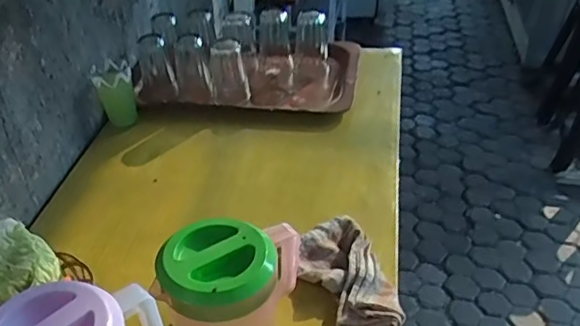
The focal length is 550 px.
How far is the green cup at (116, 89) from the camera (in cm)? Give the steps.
Endpoints: (106, 60), (134, 123)
Actual size ≈ 13.9 cm
Apparent size = √((134 - 106)² + (123 - 60)²) = 69 px
Depth = focal length × actual size / apparent size = 550 × 13.9 / 69 = 110.8 cm
